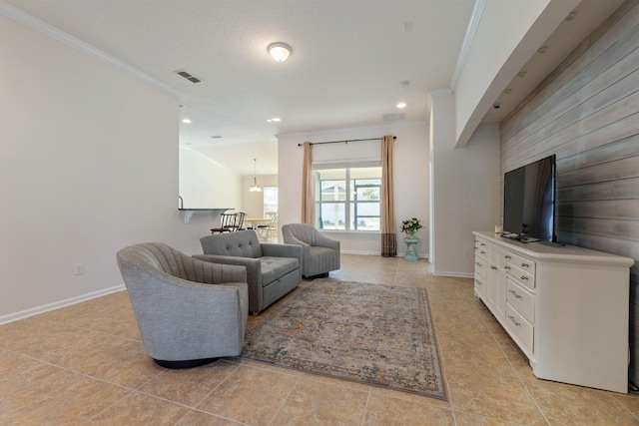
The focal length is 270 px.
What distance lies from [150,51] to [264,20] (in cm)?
161

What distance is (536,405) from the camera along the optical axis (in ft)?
4.84

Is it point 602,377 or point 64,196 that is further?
point 64,196

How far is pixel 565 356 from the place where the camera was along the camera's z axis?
5.43 feet

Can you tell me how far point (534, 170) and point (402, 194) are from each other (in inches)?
141

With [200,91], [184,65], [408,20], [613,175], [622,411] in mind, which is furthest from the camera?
[200,91]

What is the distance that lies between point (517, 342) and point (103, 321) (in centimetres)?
361

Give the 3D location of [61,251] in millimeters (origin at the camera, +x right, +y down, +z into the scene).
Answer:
(-2866, 432, 2945)

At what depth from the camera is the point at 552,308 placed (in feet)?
5.50

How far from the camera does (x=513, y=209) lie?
2752mm

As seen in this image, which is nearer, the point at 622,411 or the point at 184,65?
the point at 622,411

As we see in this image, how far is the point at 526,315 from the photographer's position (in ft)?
6.09

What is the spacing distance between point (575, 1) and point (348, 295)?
300 cm

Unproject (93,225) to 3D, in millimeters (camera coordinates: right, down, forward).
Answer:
(-2754, 158, 3230)

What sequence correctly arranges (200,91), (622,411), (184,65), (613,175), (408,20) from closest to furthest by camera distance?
(622,411) → (613,175) → (408,20) → (184,65) → (200,91)

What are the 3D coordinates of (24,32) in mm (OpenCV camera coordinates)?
(-2970, -1819, 2670)

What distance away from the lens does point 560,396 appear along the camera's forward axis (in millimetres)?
1547

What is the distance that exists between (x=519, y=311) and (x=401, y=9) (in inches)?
112

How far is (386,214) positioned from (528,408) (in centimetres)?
456

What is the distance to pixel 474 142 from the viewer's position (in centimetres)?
412

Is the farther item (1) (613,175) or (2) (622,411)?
(1) (613,175)

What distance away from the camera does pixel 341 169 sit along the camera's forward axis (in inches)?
254

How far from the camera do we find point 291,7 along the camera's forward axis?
2521 mm
